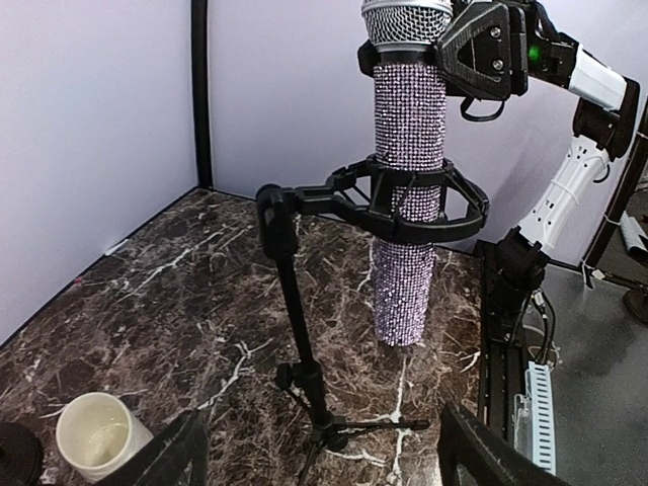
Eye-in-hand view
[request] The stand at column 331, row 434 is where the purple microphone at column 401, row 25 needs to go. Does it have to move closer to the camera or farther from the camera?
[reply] farther
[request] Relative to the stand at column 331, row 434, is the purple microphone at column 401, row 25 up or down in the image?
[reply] up
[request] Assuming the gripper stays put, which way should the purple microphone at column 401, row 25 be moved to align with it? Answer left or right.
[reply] left
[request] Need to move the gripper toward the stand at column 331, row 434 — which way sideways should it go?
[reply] right
